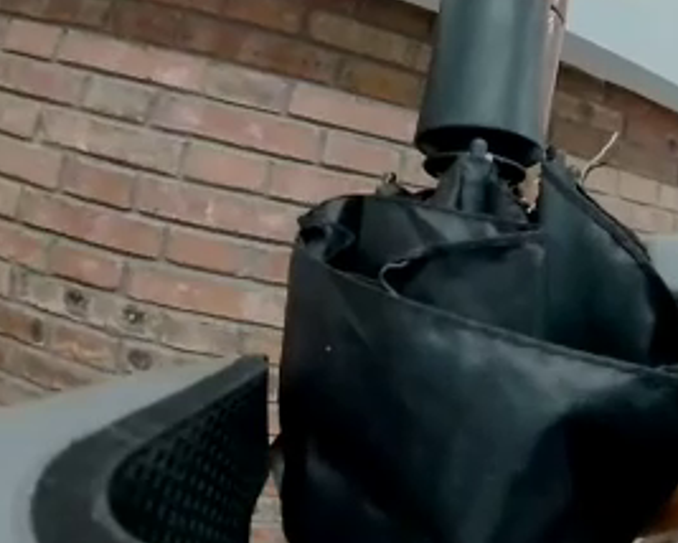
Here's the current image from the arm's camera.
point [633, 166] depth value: 565 millimeters.
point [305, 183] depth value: 548 millimeters.
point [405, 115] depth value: 532 millimeters.
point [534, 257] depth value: 79 millimeters.
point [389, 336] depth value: 78 millimeters.
